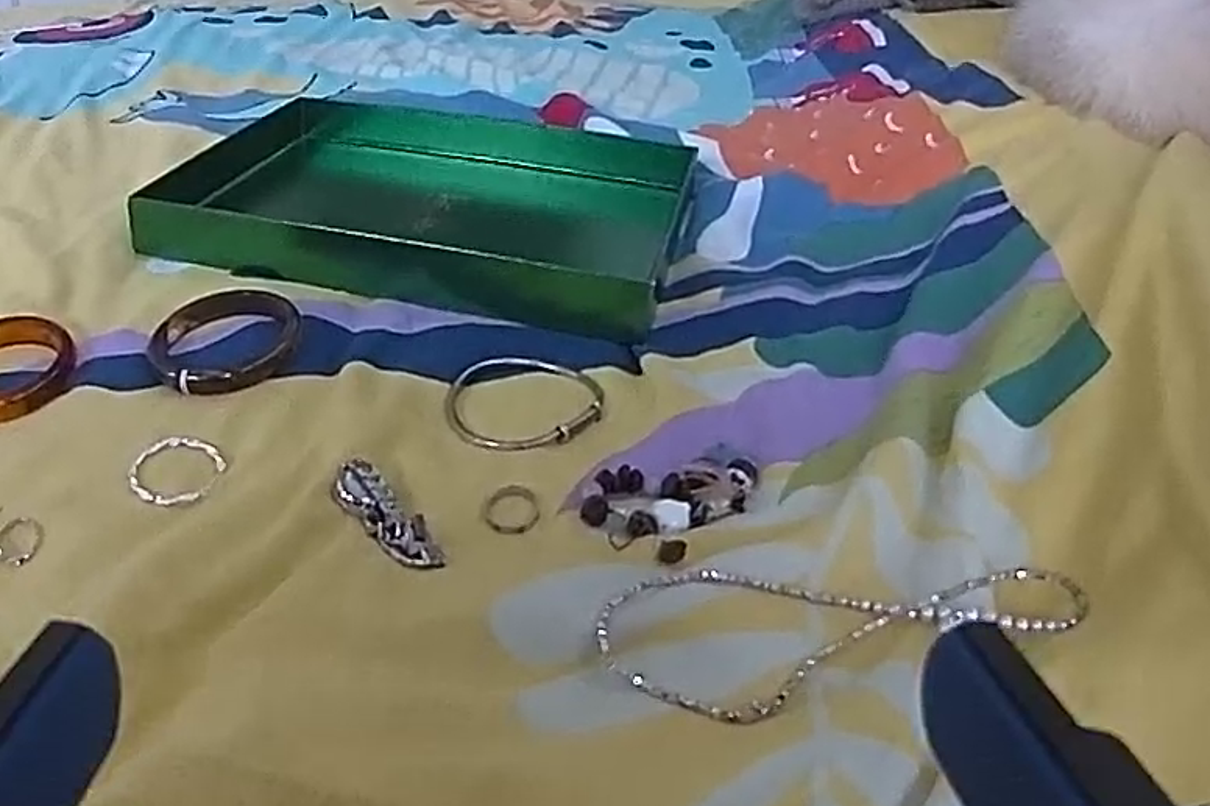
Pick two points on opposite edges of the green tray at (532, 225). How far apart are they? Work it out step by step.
Actual size ≈ 31.3 cm
Edge pixels: (183, 165), (671, 246)
Apparent size = √((671 − 183)² + (246 − 165)²) = 495 px
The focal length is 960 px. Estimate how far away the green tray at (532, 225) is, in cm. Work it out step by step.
Depth = focal length × actual size / apparent size = 960 × 31.3 / 495 = 60.7 cm
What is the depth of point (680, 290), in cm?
51.1
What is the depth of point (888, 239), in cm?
53.3
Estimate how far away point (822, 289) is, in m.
0.503
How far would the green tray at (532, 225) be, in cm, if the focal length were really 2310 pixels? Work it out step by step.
Depth = focal length × actual size / apparent size = 2310 × 31.3 / 495 = 146.1 cm
